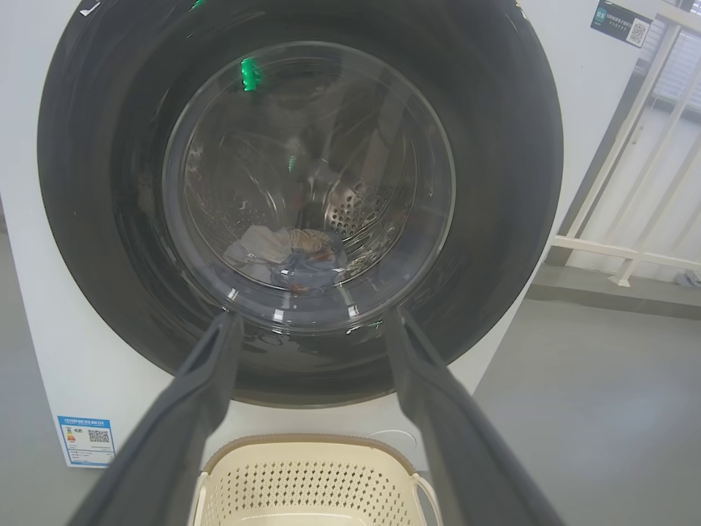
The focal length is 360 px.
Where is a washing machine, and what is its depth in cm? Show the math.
Pixel: (299, 163)
Edge pixels: (9, 234), (551, 234)
Size in the image = 551 − 9 = 542 px
Physical size ≈ 53.9 cm
Distance from the camera = focal length × physical size / size in the image = 360 × 53.9 / 542 = 35.8 cm
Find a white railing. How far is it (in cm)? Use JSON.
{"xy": [672, 250], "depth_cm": 144.0}
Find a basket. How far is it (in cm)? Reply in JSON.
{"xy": [280, 479], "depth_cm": 50.5}
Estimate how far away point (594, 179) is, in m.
1.31
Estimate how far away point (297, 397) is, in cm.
41.9
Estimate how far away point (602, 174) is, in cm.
131.5
